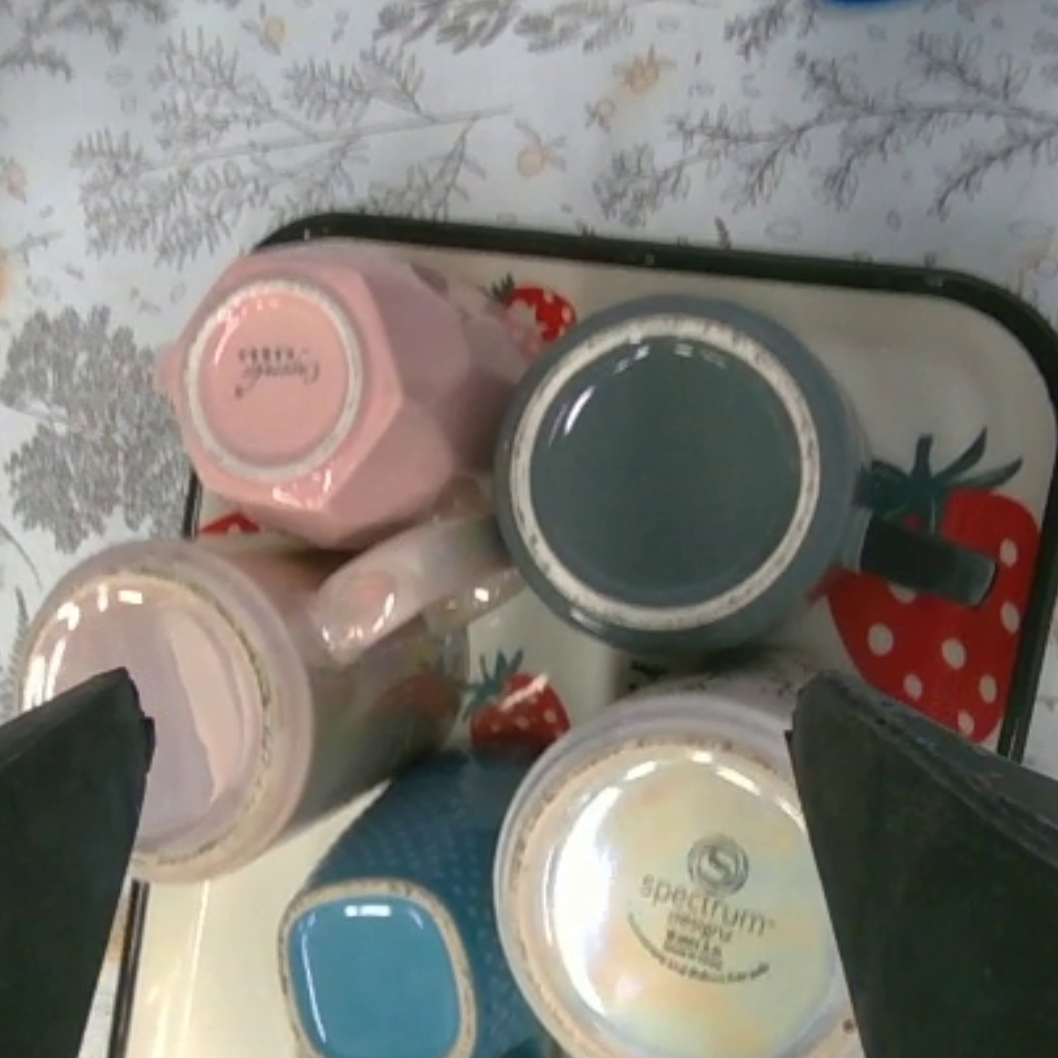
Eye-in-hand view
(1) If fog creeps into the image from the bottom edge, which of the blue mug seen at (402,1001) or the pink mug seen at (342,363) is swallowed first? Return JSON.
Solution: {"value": "the blue mug"}
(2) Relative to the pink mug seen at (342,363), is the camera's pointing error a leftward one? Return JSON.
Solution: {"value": "no"}
